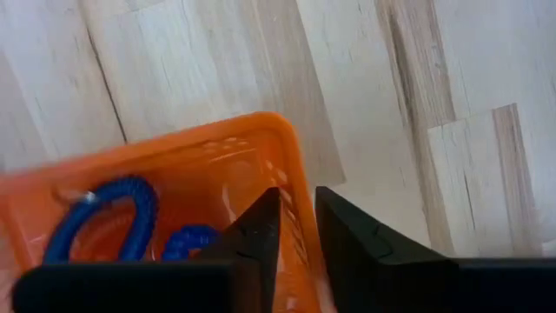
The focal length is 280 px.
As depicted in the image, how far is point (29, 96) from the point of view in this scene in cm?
13.1

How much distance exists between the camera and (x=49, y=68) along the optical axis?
12.9 cm

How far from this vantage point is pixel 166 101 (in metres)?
0.132

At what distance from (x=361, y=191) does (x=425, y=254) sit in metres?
0.078

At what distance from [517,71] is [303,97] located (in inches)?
3.96

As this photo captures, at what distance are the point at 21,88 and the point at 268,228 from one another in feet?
0.454

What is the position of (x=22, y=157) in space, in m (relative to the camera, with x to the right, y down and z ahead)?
(-0.121, 0.001, 0.134)

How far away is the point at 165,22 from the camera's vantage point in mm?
127

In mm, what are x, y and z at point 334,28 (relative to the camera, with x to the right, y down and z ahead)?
(27, -58, 128)

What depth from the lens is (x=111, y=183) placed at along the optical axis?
0.106 meters

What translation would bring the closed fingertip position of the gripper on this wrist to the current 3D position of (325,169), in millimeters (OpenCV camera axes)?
(13, -12, 27)

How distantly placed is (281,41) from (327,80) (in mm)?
27

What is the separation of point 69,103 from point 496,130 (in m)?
0.203

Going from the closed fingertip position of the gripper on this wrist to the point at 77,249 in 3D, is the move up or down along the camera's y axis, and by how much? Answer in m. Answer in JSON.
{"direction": "down", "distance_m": 0.018}

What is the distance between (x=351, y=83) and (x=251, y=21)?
5.3 centimetres

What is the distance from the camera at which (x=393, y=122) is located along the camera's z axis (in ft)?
0.440

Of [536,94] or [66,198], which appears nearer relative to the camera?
[66,198]

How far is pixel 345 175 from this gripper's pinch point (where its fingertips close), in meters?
0.037

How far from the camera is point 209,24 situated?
12.7 cm

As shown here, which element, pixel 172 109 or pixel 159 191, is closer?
pixel 159 191

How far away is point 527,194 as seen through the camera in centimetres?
13.9

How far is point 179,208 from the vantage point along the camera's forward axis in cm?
11.1

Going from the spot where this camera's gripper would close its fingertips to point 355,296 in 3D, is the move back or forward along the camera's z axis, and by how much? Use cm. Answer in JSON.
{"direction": "back", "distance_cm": 3.8}

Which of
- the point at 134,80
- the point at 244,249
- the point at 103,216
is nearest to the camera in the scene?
the point at 244,249

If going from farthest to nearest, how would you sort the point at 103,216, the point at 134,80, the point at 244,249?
the point at 134,80
the point at 103,216
the point at 244,249

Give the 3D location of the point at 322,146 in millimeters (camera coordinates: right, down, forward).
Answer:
(22, -5, 135)

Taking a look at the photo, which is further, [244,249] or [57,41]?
[57,41]
